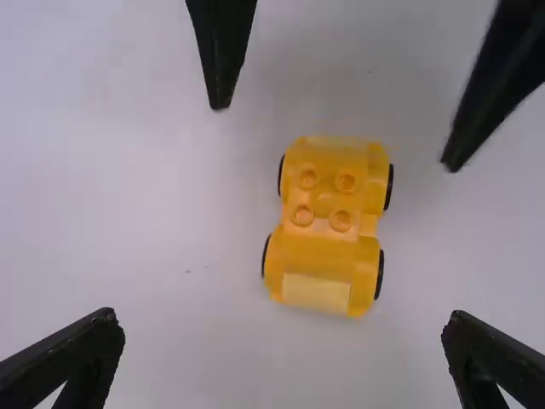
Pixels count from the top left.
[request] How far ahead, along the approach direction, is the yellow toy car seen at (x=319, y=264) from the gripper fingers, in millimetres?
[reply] 55 mm ahead.
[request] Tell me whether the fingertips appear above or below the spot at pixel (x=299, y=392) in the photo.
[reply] The fingertips appear above the spot at pixel (x=299, y=392) in the photo.
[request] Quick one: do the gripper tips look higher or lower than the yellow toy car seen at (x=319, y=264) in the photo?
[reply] The gripper tips are lower in the photo.
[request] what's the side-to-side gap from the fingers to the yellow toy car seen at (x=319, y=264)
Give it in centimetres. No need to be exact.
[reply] It's 2 cm right.
